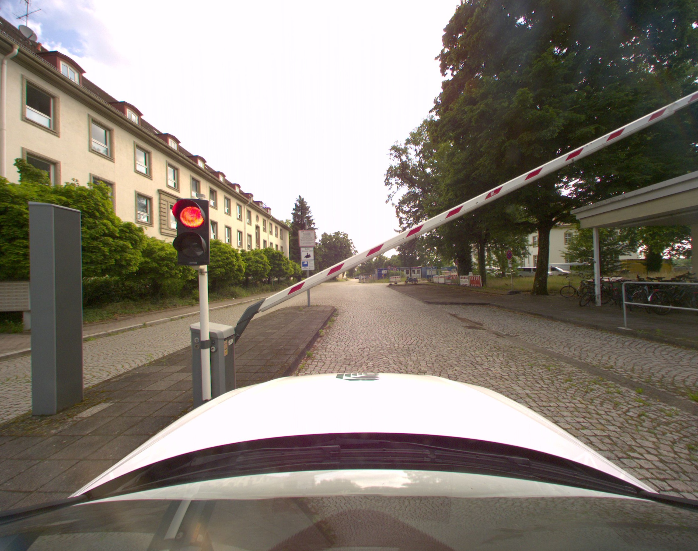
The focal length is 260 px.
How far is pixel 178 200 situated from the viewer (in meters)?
2.29

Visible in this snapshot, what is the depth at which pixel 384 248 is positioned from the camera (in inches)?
120

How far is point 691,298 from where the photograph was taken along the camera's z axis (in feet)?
23.2

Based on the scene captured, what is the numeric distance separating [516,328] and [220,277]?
18660 mm

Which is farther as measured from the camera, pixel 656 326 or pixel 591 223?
pixel 591 223

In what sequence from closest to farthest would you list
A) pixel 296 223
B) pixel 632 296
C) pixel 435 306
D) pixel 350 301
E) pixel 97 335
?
pixel 97 335, pixel 632 296, pixel 435 306, pixel 350 301, pixel 296 223

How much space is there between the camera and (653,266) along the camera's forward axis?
31088 millimetres

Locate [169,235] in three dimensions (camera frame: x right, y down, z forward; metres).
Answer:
(-15.00, -3.06, 21.25)

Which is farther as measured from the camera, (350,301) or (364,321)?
(350,301)

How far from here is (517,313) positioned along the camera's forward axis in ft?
33.3

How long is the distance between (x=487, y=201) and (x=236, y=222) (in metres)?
34.6

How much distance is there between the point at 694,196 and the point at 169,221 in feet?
91.8

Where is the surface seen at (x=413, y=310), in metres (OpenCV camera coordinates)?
(2.76, 1.66, 12.06)

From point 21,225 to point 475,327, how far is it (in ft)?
46.0

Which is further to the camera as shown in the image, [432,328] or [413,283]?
[413,283]

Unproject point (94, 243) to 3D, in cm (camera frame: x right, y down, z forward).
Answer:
(-911, -104, 918)

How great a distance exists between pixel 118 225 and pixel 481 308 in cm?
1585

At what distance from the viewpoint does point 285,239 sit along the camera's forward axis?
177ft

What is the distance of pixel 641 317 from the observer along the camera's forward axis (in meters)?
7.53

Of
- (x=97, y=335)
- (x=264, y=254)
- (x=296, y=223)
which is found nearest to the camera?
(x=97, y=335)

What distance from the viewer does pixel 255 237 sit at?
3863 cm

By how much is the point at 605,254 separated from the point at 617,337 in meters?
37.0

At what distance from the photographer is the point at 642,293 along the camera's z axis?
843 centimetres
